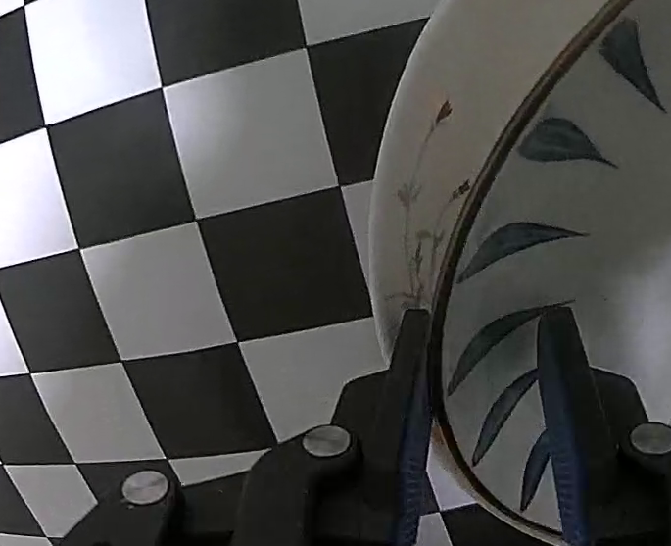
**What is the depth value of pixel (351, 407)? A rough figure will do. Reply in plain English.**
Its depth is about 10 centimeters.

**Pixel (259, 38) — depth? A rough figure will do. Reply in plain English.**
About 15 centimeters.

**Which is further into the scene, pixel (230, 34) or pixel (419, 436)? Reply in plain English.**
Pixel (230, 34) lies farther out.

